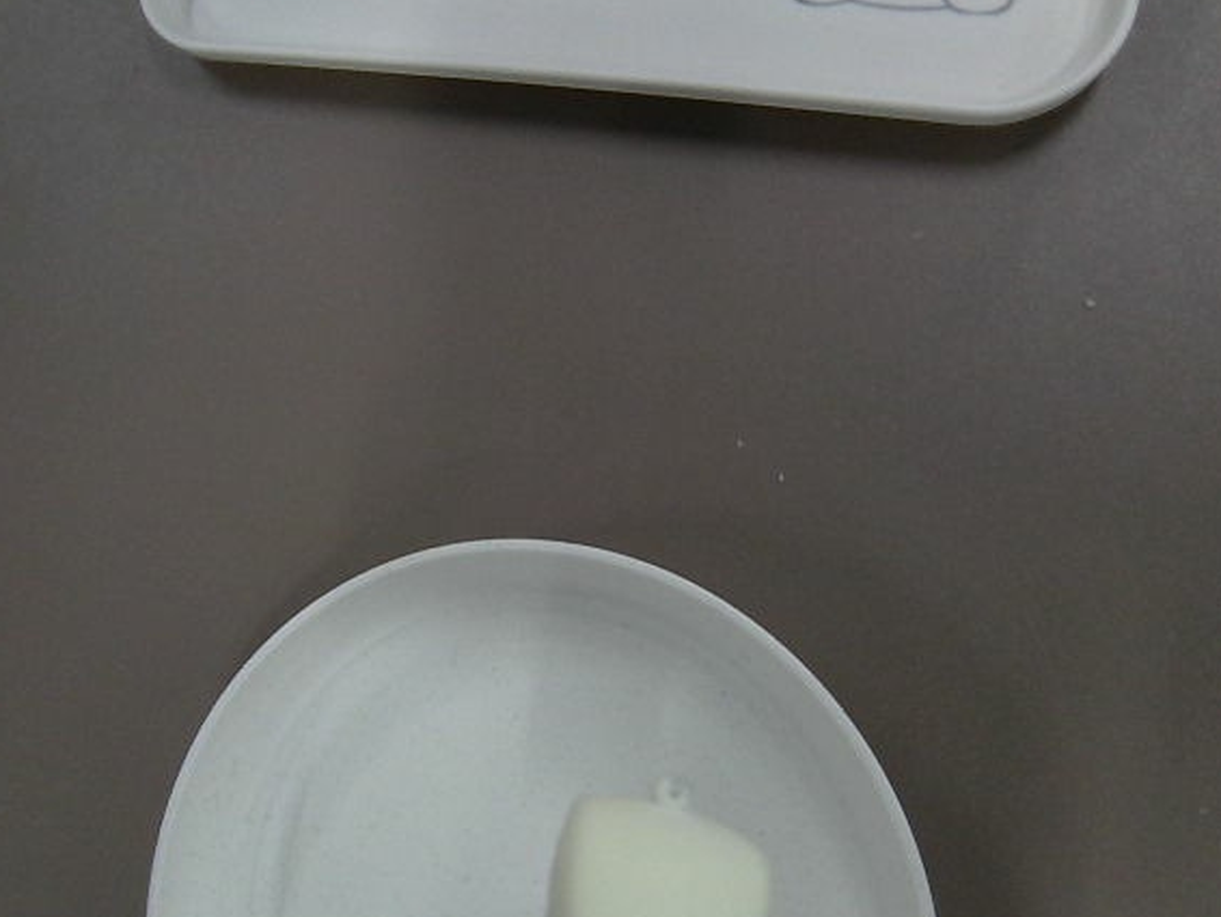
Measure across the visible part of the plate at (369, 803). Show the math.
True span ≈ 17.8 cm
Edges: (177, 778), (885, 778)
Span in pixels = 885 - 177 = 708 px
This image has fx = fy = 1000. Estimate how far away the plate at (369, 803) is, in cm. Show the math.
Depth = focal length × true span / span in pixels = 1000 × 17.8 / 708 = 25.1 cm
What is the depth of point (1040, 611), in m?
0.246
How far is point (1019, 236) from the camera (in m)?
0.261
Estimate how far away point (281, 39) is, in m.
0.334
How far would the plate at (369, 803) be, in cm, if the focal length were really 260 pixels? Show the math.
Depth = focal length × true span / span in pixels = 260 × 17.8 / 708 = 6.5 cm
